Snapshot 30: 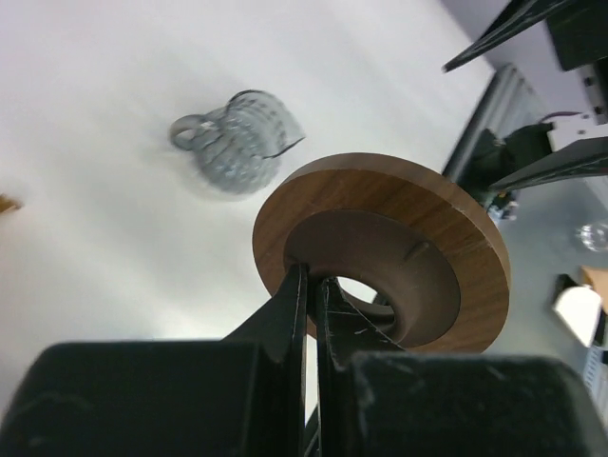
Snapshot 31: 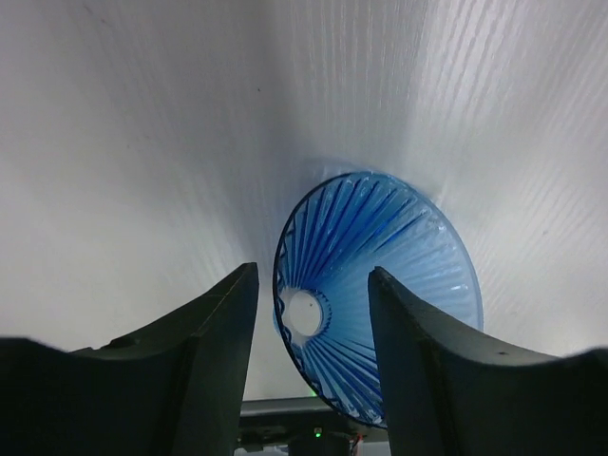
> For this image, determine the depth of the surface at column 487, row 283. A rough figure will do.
From the lens, the surface at column 487, row 283 is about 21 centimeters away.
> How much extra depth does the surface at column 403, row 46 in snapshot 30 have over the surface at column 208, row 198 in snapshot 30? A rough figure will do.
The surface at column 403, row 46 in snapshot 30 sits deeper in the scene than the surface at column 208, row 198 in snapshot 30, by 21 centimeters.
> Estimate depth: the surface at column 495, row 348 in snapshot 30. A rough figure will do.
Looking through the camera, the surface at column 495, row 348 in snapshot 30 is about 62 centimeters away.
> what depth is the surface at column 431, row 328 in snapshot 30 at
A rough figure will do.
Looking through the camera, the surface at column 431, row 328 in snapshot 30 is about 13 centimeters away.
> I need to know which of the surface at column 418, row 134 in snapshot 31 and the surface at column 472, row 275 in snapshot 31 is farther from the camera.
Of the surface at column 418, row 134 in snapshot 31 and the surface at column 472, row 275 in snapshot 31, the more distant from the viewpoint is the surface at column 472, row 275 in snapshot 31.
